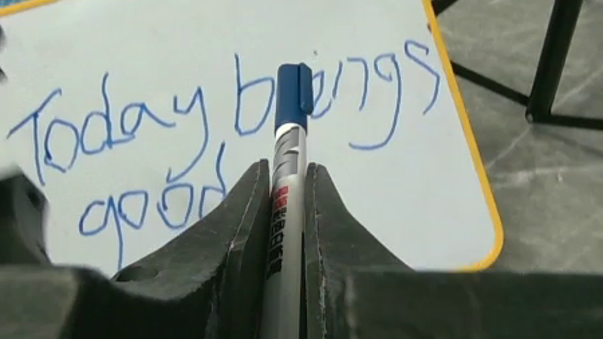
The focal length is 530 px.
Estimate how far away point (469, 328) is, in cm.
3.2
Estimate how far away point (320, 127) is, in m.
0.38
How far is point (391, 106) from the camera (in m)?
0.38
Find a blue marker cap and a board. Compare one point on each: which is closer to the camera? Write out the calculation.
Blue marker cap: pixel (292, 75), depth ≈ 19.8 cm
Board: pixel (131, 105), depth ≈ 38.4 cm
Comparison: 19.8 < 38.4
Answer: blue marker cap
